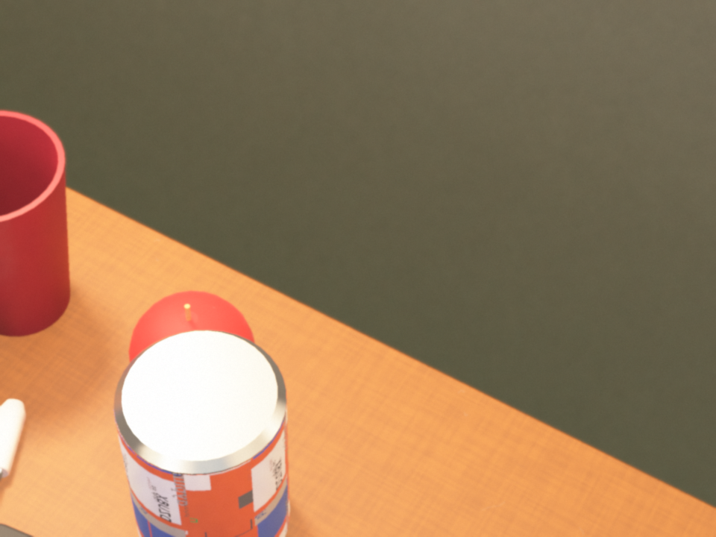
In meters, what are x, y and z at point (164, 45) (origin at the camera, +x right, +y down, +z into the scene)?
(-0.175, -0.201, 1.242)

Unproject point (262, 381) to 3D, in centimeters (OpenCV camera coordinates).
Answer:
(-4.1, 4.9, 59.2)

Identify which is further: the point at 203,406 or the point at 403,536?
the point at 403,536

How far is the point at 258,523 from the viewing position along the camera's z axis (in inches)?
24.39

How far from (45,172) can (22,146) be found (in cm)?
1.8

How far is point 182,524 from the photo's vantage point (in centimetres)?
60.3

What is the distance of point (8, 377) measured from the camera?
2.368ft

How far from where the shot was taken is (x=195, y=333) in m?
0.607

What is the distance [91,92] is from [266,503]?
82.6cm

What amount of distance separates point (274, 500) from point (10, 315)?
0.633 ft

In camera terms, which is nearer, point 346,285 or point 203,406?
point 203,406

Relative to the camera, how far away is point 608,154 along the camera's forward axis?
1.041m

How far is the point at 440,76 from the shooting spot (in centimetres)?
108.0

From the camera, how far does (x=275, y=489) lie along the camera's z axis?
61.4 centimetres

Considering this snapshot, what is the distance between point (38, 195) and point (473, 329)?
63.4 cm

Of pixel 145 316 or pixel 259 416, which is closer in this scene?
pixel 259 416

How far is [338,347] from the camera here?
0.739 meters
